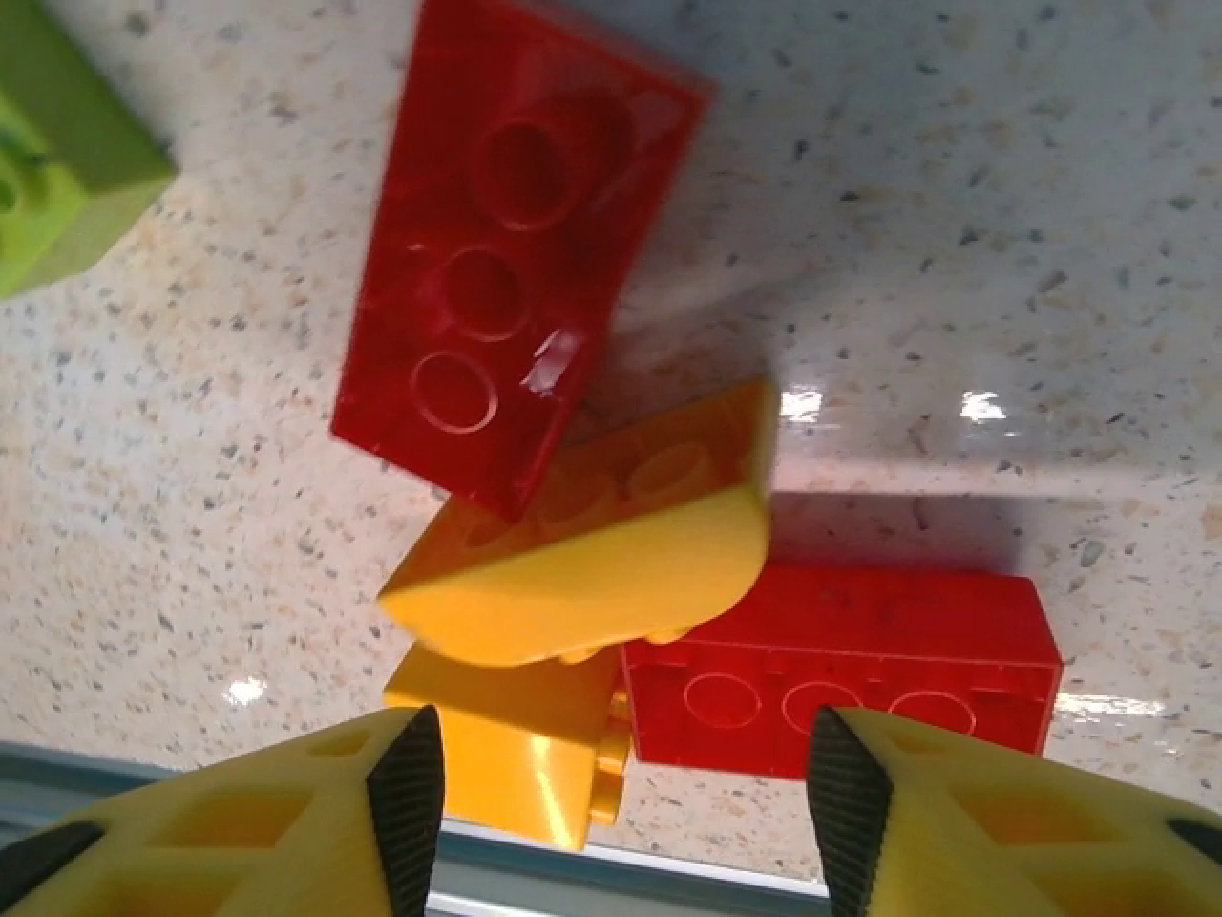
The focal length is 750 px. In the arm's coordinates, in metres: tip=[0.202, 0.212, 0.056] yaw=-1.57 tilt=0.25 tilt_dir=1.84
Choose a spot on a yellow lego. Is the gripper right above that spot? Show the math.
Yellow lego: pixel (638, 539)
Where the gripper would land: (652, 650)
Gap right in the picture ≈ -0.002 m
Gap up in the picture ≈ 0.019 m
Picture right, in the arm's axes = (cos(yaw), sin(yaw)) = (cos(-1.57), sin(-1.57)) = (0.001, -1.000)
Picture up, in the arm's axes = (-sin(yaw), cos(yaw)) = (1.000, 0.001)
Move = gap right × picture right + gap up × picture up = -0.002 × (0.001, -1.000) + 0.019 × (1.000, 0.001) = (0.019, 0.002) m
Target = tip + move = (0.202, 0.212) + (0.019, 0.002) = (0.221, 0.214) m
Distance to move = √(0.019² + 0.002²) = 0.019 m
Lined up (within 0.02 m)? 0.019 < 0.02, so yes
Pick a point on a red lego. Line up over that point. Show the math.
Red lego: pixel (545, 132)
Where the gripper would land: (652, 650)
Gap right in the picture ≈ -0.015 m
Gap up in the picture ≈ 0.067 m
Picture right, in the arm's axes = (cos(yaw), sin(yaw)) = (cos(-1.57), sin(-1.57)) = (0.001, -1.000)
Picture up, in the arm's axes = (-sin(yaw), cos(yaw)) = (1.000, 0.001)
Move = gap right × picture right + gap up × picture up = -0.015 × (0.001, -1.000) + 0.067 × (1.000, 0.001) = (0.067, 0.015) m
Target = tip + move = (0.202, 0.212) + (0.067, 0.015) = (0.269, 0.227) m
Distance to move = √(0.067² + 0.015²) = 0.069 m
Lined up before the move (within 0.02 m)? 0.069 ≥ 0.02, so no
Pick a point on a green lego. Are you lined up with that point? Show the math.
Green lego: pixel (83, 170)
Where the gripper would land: (652, 650)
Gap right in the picture ≈ -0.086 m
Gap up in the picture ≈ 0.061 m
Picture right, in the arm's axes = (cos(yaw), sin(yaw)) = (cos(-1.57), sin(-1.57)) = (0.001, -1.000)
Picture up, in the arm's axes = (-sin(yaw), cos(yaw)) = (1.000, 0.001)
Move = gap right × picture right + gap up × picture up = -0.086 × (0.001, -1.000) + 0.061 × (1.000, 0.001) = (0.061, 0.086) m
Target = tip + move = (0.202, 0.212) + (0.061, 0.086) = (0.263, 0.298) m
Distance to move = √(0.061² + 0.086²) = 0.105 m
Lined up (within 0.02 m)? 0.105 ≥ 0.02, so no
